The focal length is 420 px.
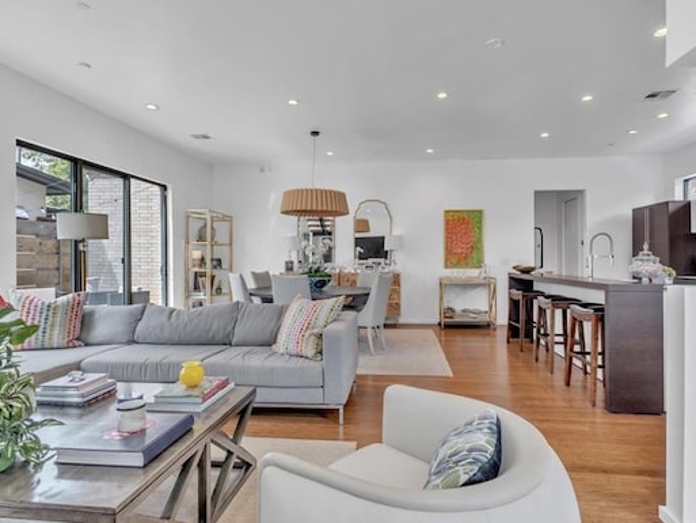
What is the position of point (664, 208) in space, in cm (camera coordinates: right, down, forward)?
(457, -76, 587)

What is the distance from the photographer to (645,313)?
2.97 meters

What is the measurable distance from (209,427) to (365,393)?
79.6 inches

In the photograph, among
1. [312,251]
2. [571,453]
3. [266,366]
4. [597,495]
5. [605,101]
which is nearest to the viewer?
[597,495]

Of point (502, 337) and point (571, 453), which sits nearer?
point (571, 453)

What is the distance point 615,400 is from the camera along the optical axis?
2.99 m

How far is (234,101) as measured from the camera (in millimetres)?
4705

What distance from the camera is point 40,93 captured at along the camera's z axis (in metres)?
4.38

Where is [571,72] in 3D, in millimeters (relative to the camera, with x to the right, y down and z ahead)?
(2060, -1729, 3800)

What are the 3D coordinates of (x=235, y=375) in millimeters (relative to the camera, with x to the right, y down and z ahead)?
(-777, 794, 2942)

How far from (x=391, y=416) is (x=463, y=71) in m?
3.33

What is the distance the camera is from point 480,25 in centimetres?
307

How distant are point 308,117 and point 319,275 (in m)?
1.96

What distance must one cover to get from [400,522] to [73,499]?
93 centimetres

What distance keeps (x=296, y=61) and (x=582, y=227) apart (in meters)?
5.81

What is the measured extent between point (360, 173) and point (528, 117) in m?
3.14

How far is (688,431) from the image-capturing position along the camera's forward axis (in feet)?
5.44

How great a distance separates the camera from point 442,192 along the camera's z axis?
7318 mm

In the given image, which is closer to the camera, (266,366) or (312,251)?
(266,366)

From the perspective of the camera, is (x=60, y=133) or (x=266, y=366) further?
(x=60, y=133)

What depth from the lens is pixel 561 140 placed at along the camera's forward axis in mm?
5986

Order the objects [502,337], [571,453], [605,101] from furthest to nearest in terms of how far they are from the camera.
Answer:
[502,337]
[605,101]
[571,453]

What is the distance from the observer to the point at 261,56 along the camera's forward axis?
3.66 m
